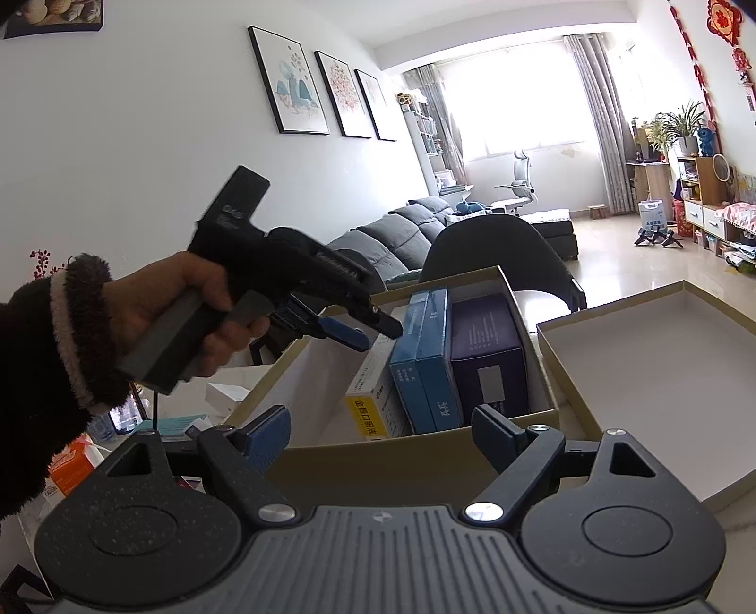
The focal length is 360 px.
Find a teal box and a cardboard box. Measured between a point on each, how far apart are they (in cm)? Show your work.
Teal box: at (434, 348), depth ≈ 29.6 cm
Cardboard box: at (631, 367), depth ≈ 31.9 cm
Difference across the image ≈ 23.3 cm
Depth difference = 31.9 - 29.6 = 2.3 cm
Straight-line distance = √(difference across the image² + depth difference²) = √(23.3² + 2.3²) = 23.4 cm
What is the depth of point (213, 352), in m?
0.221
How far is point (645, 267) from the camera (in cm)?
215.6
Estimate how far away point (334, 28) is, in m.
2.153
